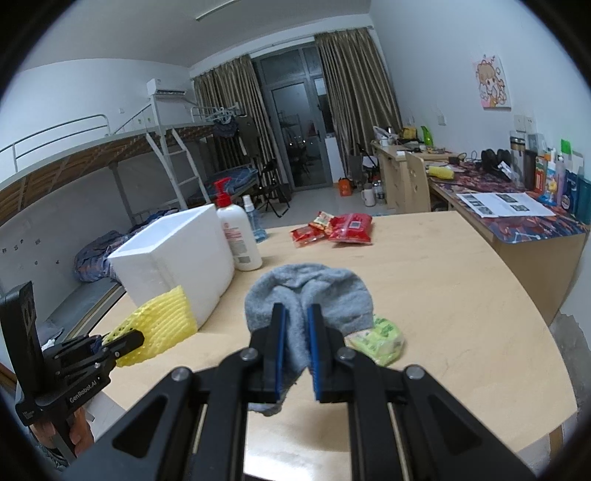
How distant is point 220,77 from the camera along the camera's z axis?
9.756 ft

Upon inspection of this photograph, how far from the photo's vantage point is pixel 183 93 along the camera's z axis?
2855 mm

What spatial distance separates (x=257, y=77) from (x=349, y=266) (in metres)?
4.05

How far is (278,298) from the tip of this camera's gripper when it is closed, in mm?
15

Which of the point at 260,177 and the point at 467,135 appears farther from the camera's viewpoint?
the point at 260,177

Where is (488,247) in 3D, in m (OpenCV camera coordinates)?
(0.401, -0.009, 0.345)

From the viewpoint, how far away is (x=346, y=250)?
46.9cm

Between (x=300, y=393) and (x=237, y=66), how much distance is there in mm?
4367

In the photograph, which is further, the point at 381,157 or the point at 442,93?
the point at 381,157

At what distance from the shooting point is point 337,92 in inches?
113.26

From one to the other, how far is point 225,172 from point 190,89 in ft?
6.28

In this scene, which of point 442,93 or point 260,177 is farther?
point 260,177

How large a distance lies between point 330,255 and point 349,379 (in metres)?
0.40

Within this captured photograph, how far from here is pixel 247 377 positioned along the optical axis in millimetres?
70

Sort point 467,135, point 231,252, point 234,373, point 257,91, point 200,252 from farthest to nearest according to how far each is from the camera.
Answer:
point 257,91
point 467,135
point 231,252
point 200,252
point 234,373

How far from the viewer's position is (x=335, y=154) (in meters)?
3.47

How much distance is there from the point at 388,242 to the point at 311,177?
11.968 ft

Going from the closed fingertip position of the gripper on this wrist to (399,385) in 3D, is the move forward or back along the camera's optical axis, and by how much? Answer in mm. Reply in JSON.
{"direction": "back", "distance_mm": 66}

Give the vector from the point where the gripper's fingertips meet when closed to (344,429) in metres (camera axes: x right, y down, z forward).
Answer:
(0.047, 0.139, 0.041)

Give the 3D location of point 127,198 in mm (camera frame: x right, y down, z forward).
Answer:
(-2088, -663, 2172)

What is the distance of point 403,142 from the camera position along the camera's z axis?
2244 mm

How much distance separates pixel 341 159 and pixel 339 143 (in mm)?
271

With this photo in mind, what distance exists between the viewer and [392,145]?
2.21m

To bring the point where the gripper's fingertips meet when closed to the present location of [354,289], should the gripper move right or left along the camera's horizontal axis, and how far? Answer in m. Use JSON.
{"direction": "right", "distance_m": 0.037}

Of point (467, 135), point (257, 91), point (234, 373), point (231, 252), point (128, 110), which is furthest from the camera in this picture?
point (257, 91)

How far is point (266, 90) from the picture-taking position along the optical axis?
3167 millimetres

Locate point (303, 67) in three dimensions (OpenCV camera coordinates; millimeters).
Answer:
(128, -3083, 2869)
